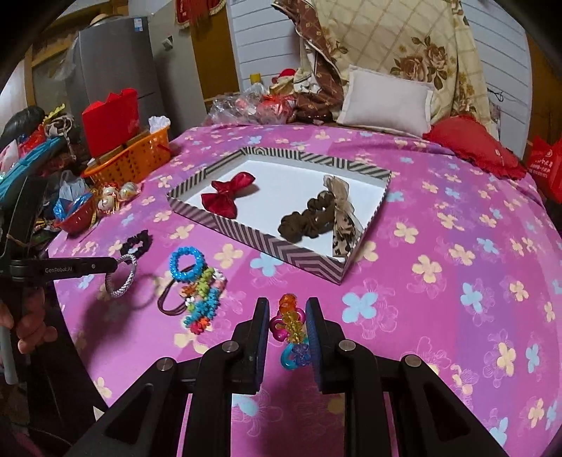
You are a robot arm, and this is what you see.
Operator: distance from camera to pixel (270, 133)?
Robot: about 0.655 m
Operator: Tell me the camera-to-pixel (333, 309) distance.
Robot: about 0.201 m
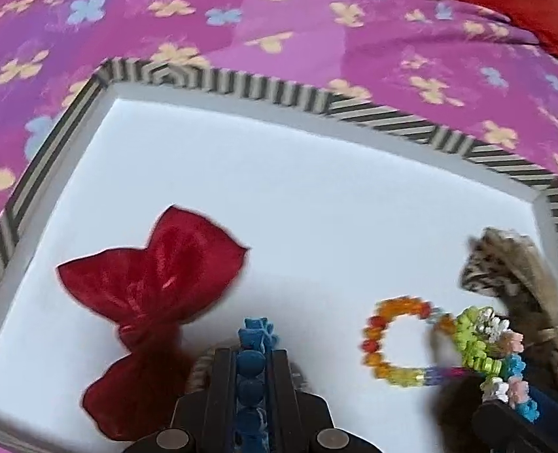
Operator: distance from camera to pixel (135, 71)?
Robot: about 0.239 m
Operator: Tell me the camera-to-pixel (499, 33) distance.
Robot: about 0.426 m
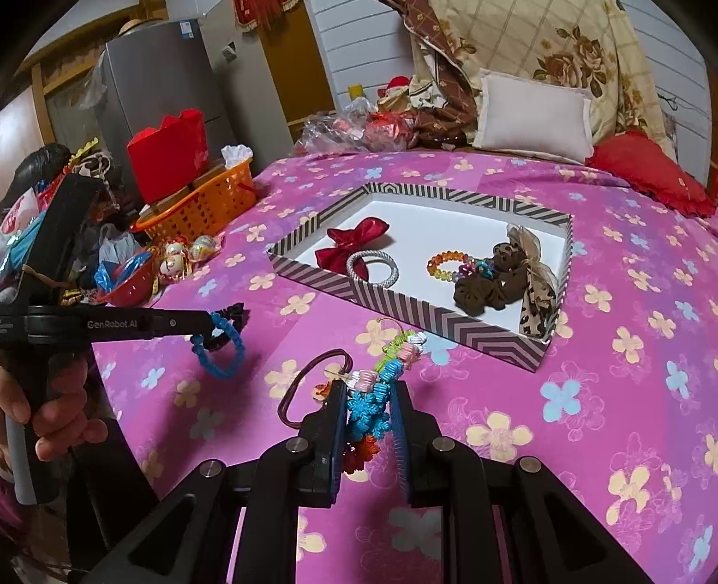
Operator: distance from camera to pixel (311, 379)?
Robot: about 0.234 m
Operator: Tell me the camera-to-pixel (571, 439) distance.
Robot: about 0.137 m
